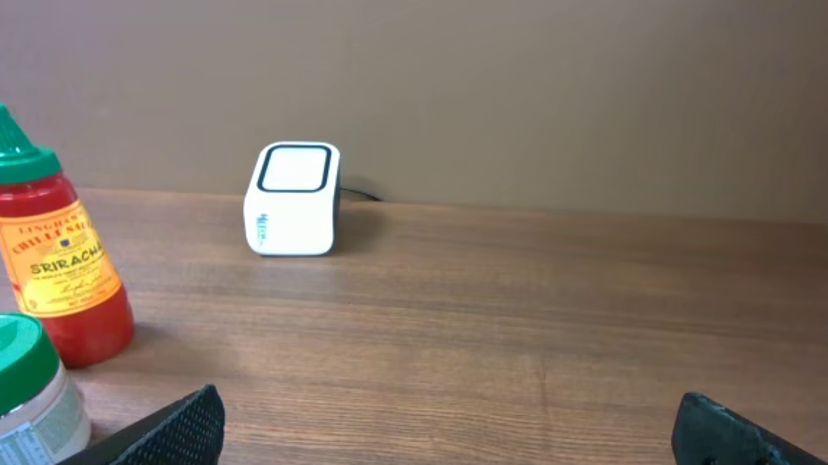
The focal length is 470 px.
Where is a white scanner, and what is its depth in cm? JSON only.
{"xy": [291, 195], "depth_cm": 48.0}
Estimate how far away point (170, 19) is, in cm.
53.6
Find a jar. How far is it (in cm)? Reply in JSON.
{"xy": [42, 425], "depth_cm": 24.5}
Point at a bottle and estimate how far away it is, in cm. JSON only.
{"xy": [68, 287], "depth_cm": 31.0}
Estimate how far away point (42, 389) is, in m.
0.24
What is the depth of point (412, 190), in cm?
63.0
